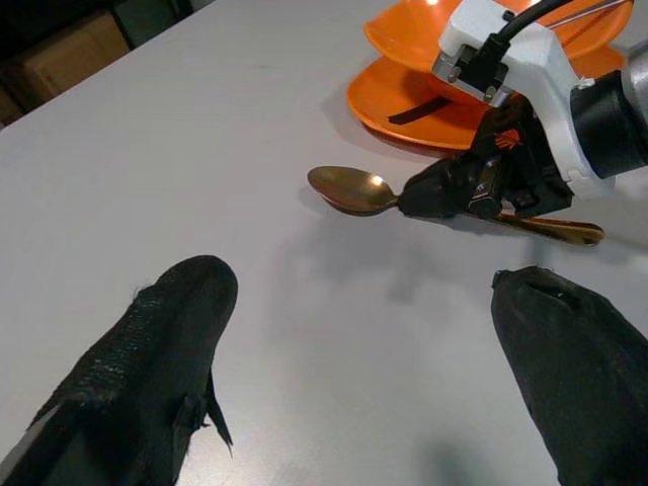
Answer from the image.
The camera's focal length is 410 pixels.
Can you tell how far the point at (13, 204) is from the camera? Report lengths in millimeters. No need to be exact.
396
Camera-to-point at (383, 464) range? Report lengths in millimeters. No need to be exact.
186
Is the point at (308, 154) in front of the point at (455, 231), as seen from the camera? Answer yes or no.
No
